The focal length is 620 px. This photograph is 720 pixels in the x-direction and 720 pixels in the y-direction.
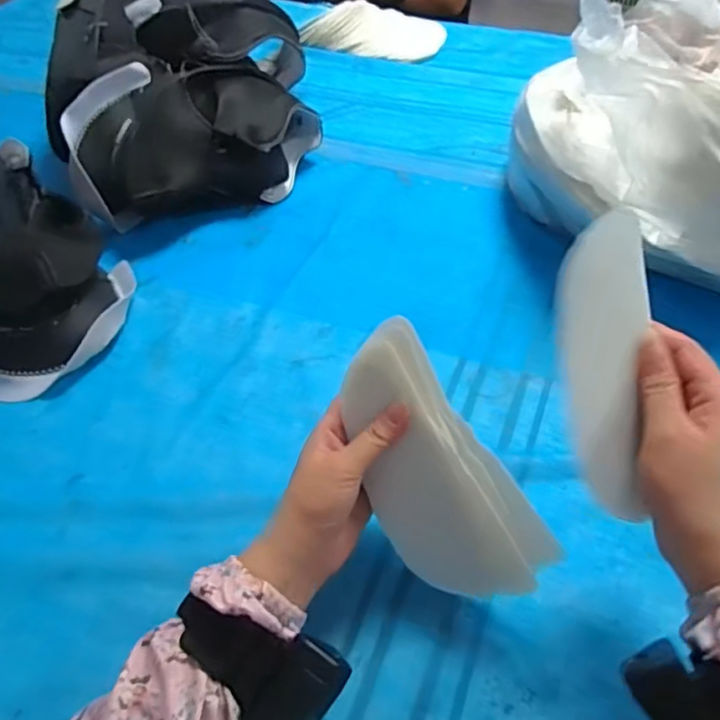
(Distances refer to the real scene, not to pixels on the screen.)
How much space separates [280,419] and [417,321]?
16.8cm

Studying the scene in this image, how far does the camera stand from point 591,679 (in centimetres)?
38.7

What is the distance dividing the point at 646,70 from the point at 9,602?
62.2 centimetres

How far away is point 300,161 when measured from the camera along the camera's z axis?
0.78 metres

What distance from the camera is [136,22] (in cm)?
84.4

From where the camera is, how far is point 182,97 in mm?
685

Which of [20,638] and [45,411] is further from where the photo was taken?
[45,411]

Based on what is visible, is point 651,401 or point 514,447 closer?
point 651,401

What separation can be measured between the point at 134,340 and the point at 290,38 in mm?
521

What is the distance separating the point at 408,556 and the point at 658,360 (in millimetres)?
198

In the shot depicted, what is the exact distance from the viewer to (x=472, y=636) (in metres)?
0.41

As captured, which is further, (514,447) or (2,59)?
(2,59)

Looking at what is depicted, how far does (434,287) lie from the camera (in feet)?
2.08

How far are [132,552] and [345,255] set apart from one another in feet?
1.20

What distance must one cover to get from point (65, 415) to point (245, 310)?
7.47 inches

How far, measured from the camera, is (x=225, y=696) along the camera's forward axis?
33.7 centimetres

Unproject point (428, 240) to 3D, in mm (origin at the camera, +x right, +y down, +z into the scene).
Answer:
(75, -131, 682)

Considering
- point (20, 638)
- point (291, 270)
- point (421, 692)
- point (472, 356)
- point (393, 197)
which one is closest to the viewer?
point (421, 692)

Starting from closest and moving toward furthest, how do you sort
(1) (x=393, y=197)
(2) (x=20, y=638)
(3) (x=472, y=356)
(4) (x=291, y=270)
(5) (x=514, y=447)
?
(2) (x=20, y=638) → (5) (x=514, y=447) → (3) (x=472, y=356) → (4) (x=291, y=270) → (1) (x=393, y=197)

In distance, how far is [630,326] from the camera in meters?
0.35

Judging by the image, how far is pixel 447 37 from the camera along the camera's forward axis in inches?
41.52

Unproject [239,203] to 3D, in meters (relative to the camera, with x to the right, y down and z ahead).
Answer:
(-0.144, -0.186, 0.737)

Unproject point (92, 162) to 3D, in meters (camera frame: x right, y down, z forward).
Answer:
(-0.287, -0.212, 0.665)
